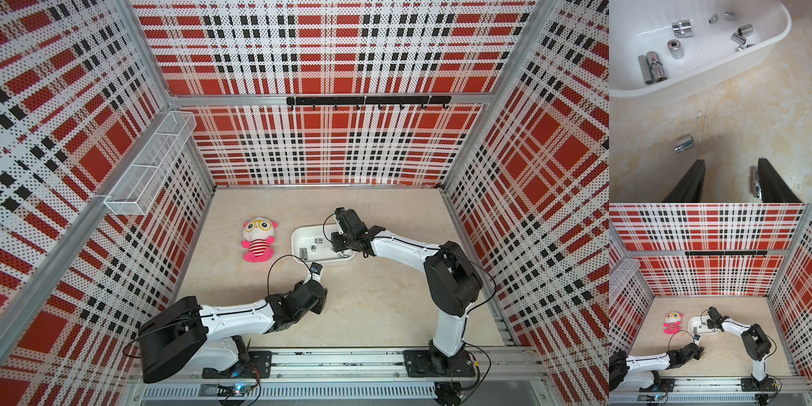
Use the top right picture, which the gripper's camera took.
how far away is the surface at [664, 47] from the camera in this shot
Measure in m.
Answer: 0.209m.
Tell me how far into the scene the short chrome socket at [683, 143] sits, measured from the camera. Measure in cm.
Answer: 14.5cm.
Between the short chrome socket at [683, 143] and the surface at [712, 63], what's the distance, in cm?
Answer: 9.4cm.
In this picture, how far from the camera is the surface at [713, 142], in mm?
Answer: 153mm.
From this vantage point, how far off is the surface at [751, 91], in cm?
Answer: 17.6cm.
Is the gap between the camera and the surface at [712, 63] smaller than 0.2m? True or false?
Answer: True.
